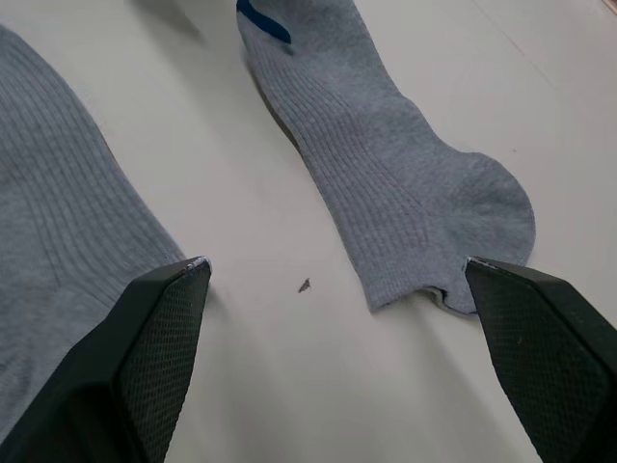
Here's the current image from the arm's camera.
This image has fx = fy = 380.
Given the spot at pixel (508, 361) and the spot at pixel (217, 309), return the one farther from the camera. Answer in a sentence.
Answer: Between the spot at pixel (508, 361) and the spot at pixel (217, 309), the one lying at greater depth is the spot at pixel (217, 309).
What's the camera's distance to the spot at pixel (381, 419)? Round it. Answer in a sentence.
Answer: Along the camera's viewing axis, the spot at pixel (381, 419) is 5 inches out.
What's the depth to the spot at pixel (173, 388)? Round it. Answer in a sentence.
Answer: In this image, the depth of the spot at pixel (173, 388) is roughly 3 inches.
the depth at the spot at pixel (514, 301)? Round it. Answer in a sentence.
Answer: The spot at pixel (514, 301) is at a depth of 3 inches.
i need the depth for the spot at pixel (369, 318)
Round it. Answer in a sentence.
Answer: From where the picture was taken, the spot at pixel (369, 318) is about 6 inches away.
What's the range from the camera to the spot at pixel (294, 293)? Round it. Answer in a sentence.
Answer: The distance from the camera to the spot at pixel (294, 293) is 6 inches.
